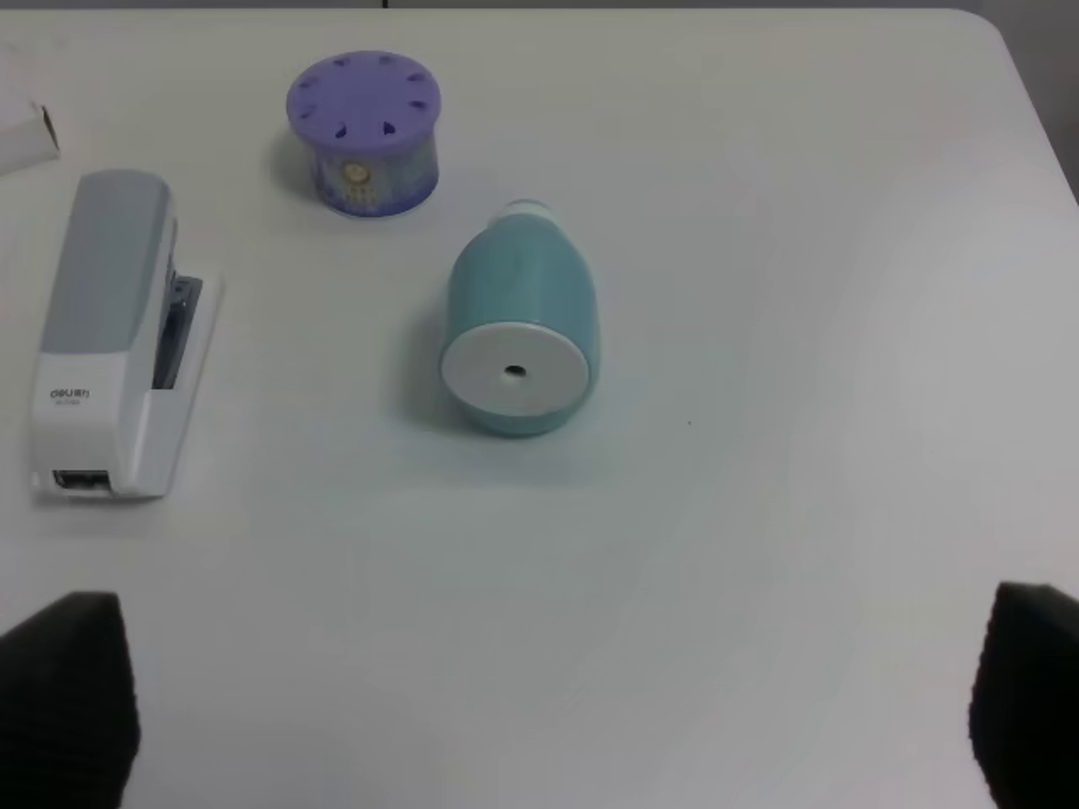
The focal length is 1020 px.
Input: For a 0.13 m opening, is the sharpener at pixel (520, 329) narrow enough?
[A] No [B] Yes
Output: B
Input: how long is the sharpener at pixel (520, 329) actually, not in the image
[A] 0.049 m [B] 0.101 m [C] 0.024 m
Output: B
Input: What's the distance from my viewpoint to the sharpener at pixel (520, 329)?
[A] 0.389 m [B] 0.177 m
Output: A
